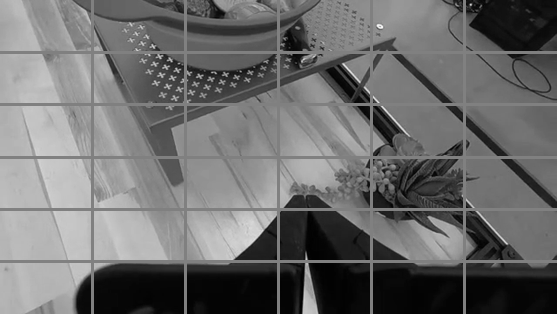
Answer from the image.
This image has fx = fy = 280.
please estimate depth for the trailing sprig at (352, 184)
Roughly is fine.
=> ~348 mm
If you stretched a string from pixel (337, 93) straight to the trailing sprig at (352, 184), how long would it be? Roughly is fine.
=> ~202 mm
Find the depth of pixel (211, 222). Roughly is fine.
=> ~346 mm
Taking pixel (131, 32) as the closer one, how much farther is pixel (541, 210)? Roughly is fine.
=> ~1246 mm
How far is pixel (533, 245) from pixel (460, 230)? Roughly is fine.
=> ~1485 mm
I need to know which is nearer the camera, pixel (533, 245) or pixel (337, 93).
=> Pixel (337, 93)
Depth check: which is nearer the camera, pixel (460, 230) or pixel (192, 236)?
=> Pixel (192, 236)
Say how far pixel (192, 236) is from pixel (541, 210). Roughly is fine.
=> ~1964 mm
